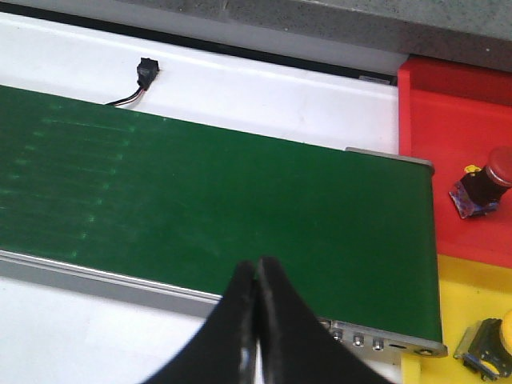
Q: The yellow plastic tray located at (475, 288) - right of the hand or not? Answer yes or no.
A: yes
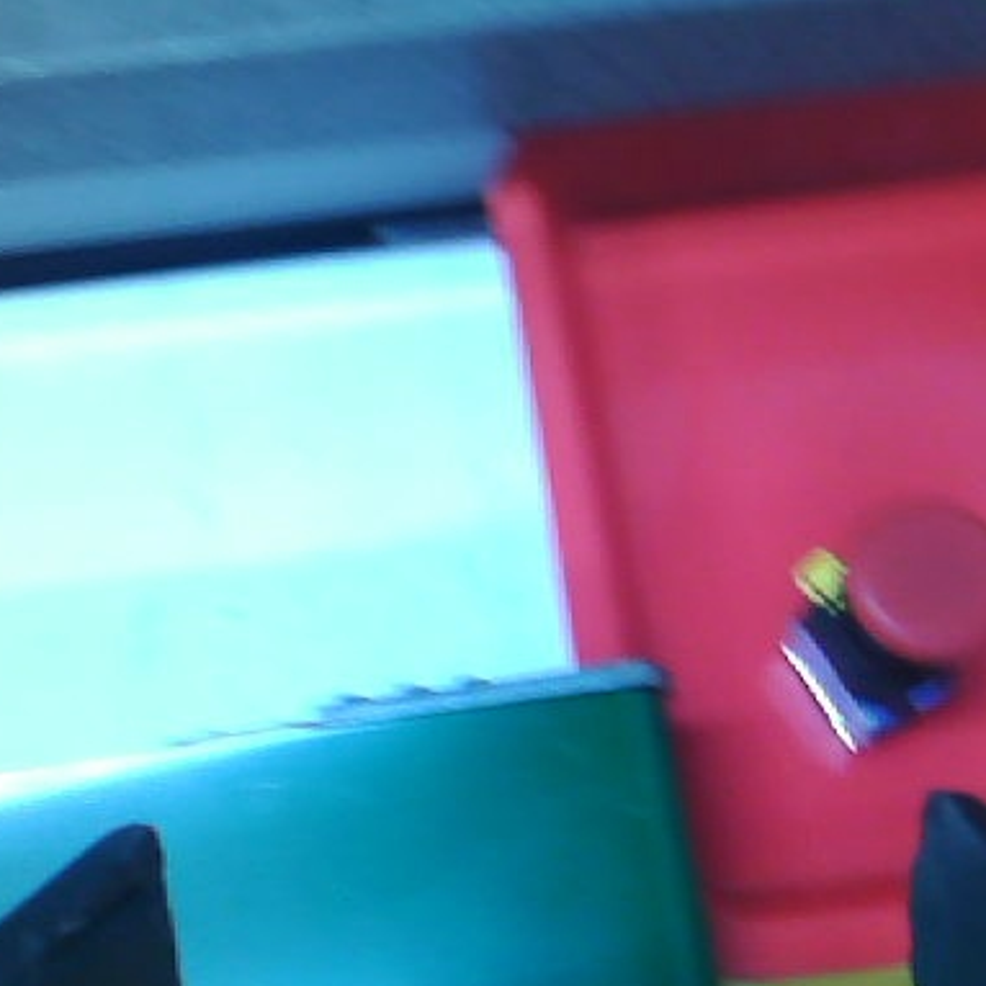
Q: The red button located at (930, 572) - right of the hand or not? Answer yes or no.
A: yes
